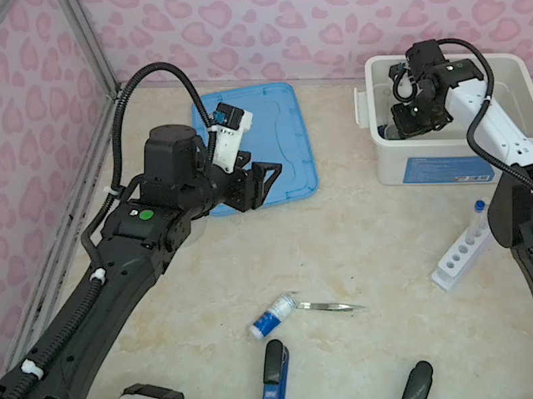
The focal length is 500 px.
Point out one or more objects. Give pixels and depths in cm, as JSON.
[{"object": "white test tube rack", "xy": [450, 268], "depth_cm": 87.7}, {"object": "blue black stapler", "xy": [276, 353], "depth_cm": 78.5}]
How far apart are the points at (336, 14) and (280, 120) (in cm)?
26.9
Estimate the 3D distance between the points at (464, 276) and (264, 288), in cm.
36.3
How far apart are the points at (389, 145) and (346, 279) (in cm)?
25.6
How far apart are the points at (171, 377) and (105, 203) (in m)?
0.362
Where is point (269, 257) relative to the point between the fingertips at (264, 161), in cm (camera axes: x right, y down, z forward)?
-0.8, 18.9, 14.0
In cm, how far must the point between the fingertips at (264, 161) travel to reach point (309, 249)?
24.4
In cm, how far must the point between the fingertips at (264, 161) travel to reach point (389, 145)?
24.6
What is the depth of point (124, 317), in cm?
50.8
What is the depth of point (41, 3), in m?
0.986
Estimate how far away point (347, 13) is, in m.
1.118
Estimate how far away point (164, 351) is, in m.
0.837
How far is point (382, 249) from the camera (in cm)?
94.7
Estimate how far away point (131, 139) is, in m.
1.131
